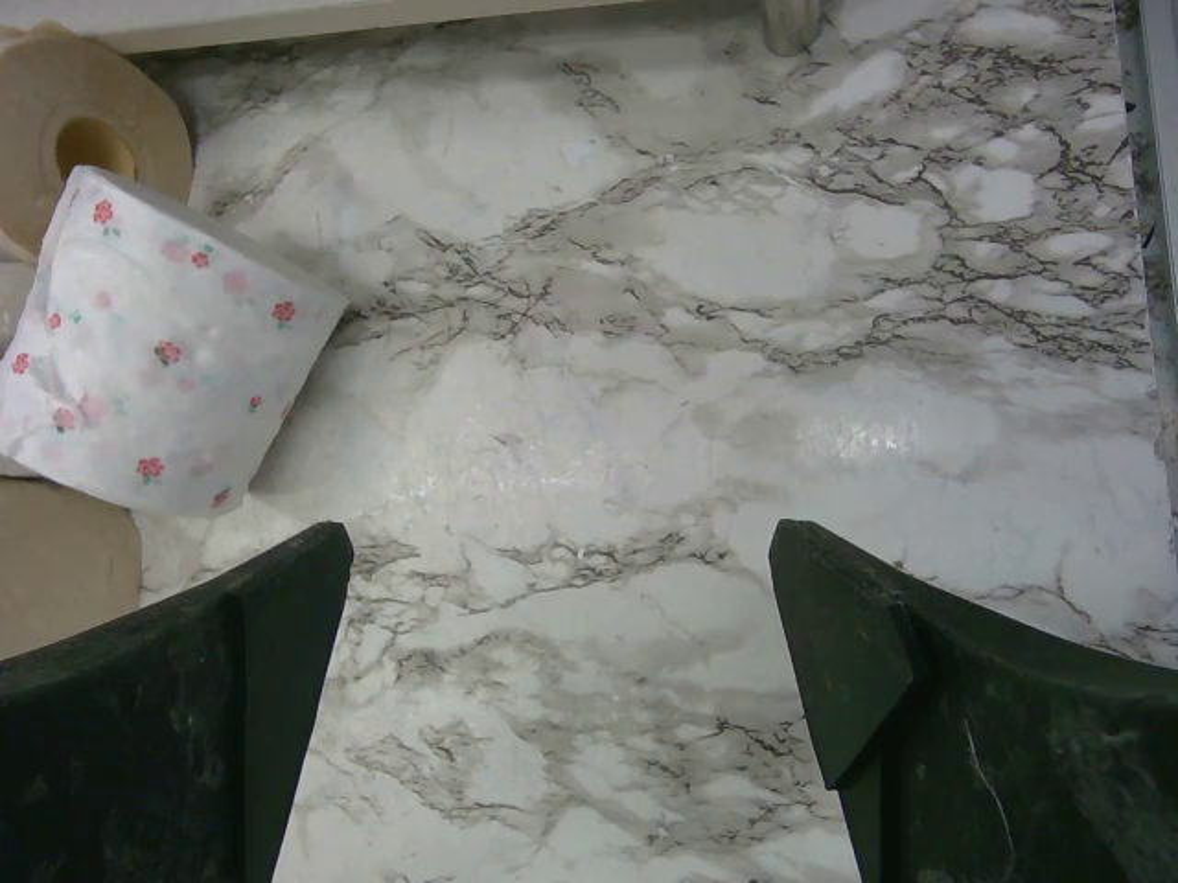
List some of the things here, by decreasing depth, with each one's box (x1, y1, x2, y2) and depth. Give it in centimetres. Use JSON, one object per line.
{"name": "brown paper roll", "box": [0, 478, 142, 660], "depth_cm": 35.2}
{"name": "brown paper roll", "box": [0, 26, 193, 263], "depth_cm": 33.7}
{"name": "floral paper towel roll", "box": [0, 167, 346, 515], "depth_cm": 27.8}

